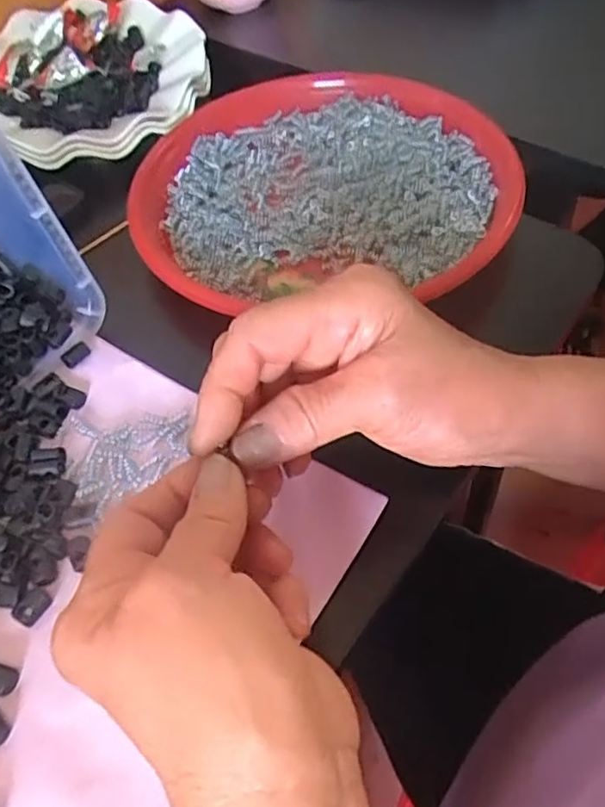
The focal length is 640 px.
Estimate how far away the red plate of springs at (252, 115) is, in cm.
41.5
